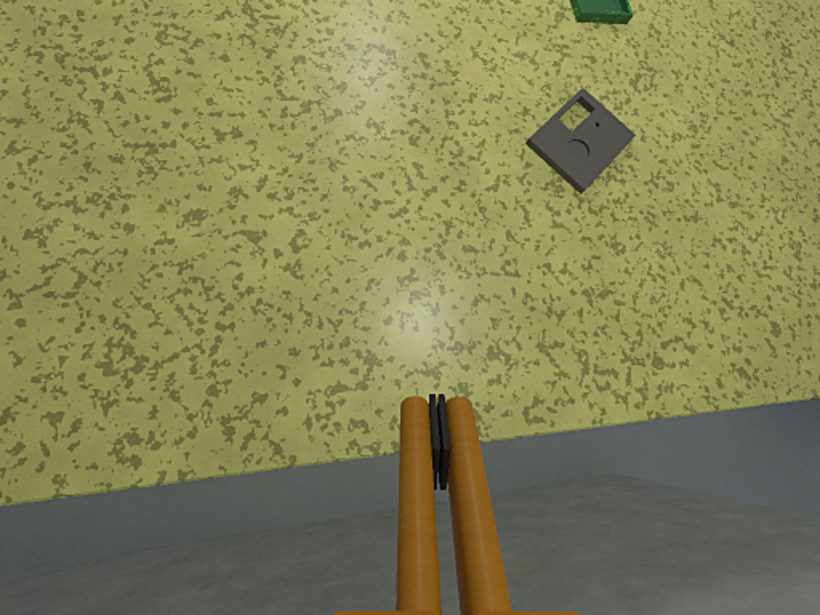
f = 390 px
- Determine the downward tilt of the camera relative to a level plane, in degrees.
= 72
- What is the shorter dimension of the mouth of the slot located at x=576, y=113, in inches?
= 0.8
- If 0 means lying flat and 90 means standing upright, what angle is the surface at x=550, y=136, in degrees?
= 0
